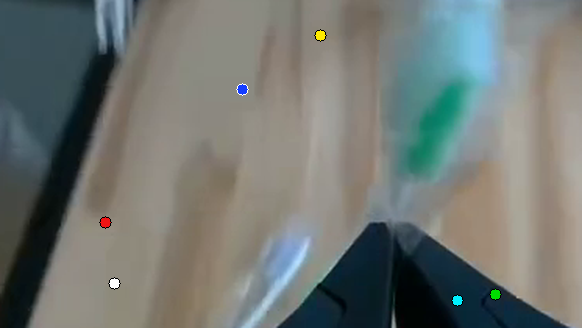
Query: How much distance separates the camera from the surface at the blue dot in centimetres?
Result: 35.8 cm
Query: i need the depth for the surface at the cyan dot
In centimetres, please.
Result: 6.8 cm
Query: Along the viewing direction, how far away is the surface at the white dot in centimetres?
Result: 30.1 cm
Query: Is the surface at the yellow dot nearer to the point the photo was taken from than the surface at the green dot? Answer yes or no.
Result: no
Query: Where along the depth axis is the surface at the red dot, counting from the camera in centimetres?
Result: 31.7 cm
